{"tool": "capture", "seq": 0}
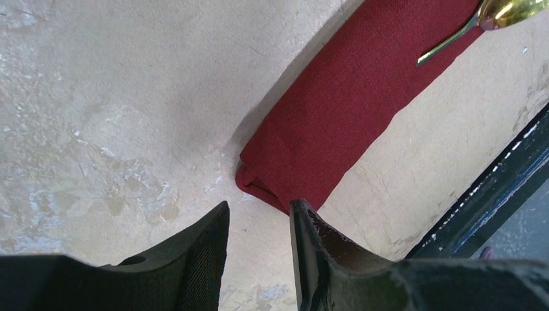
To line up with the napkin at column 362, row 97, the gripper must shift right.
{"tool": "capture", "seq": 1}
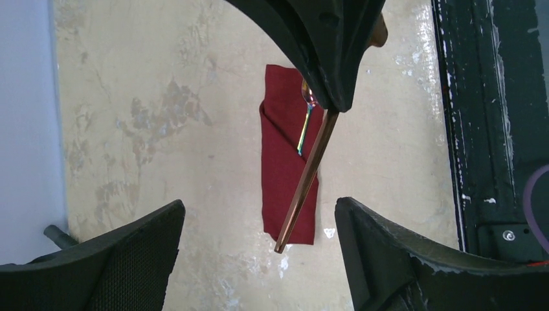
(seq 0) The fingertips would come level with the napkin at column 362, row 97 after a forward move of 0.079m.
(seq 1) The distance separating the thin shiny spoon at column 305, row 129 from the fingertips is 0.289m.
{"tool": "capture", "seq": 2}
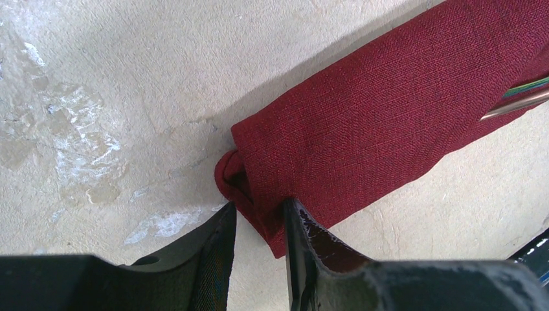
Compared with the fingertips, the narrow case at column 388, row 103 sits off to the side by 0.060m right.
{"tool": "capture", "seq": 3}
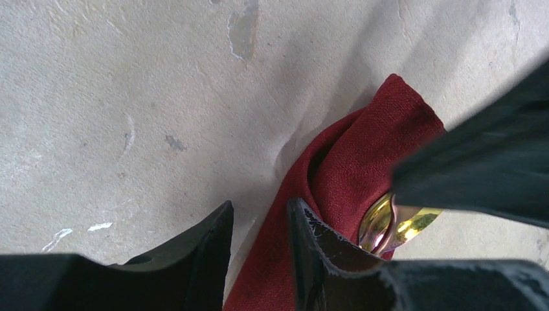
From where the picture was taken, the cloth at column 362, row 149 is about 0.140m away.
